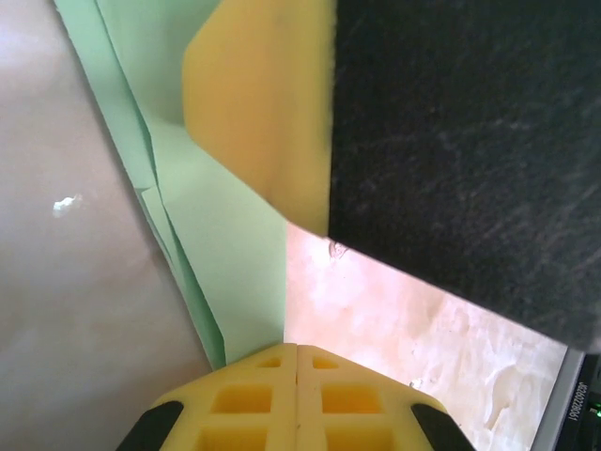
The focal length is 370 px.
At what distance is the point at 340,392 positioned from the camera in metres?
0.071

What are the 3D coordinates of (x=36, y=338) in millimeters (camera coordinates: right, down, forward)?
(-43, 18, 61)

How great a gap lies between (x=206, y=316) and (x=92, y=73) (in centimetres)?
5.3

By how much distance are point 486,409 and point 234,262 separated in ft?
0.591

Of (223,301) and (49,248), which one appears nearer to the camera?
(49,248)

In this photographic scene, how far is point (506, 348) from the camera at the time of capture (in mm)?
210

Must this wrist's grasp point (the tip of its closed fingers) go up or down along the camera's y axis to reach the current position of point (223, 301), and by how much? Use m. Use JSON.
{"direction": "up", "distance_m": 0.018}

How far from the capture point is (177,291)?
0.078 meters

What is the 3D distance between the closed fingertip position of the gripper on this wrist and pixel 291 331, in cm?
0.9

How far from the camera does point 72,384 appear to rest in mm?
65

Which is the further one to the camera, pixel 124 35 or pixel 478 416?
pixel 478 416

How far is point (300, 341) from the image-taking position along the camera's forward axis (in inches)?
4.01

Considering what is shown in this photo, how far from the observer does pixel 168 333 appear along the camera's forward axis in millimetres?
77

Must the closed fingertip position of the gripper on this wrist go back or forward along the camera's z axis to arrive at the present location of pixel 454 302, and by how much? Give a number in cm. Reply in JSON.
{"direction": "forward", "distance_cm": 6.9}

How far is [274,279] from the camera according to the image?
93mm

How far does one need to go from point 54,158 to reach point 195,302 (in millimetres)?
38

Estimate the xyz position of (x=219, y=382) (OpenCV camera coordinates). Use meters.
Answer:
(-0.014, 0.030, 0.071)

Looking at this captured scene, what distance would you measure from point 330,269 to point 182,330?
47mm

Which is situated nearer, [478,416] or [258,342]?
[258,342]

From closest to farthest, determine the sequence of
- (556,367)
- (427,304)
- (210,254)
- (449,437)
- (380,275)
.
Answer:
(449,437) < (210,254) < (380,275) < (427,304) < (556,367)

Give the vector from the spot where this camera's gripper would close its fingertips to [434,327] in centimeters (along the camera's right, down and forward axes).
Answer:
(5.7, 0.6, 5.8)

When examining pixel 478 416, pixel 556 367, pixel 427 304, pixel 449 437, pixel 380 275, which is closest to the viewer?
pixel 449 437

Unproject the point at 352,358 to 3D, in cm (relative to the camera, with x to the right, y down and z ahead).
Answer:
(1.8, 4.1, 11.7)

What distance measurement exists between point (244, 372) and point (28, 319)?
0.039 m

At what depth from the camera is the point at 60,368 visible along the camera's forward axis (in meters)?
0.064

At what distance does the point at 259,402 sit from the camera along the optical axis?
7.2 cm

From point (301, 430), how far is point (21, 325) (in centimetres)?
4.9
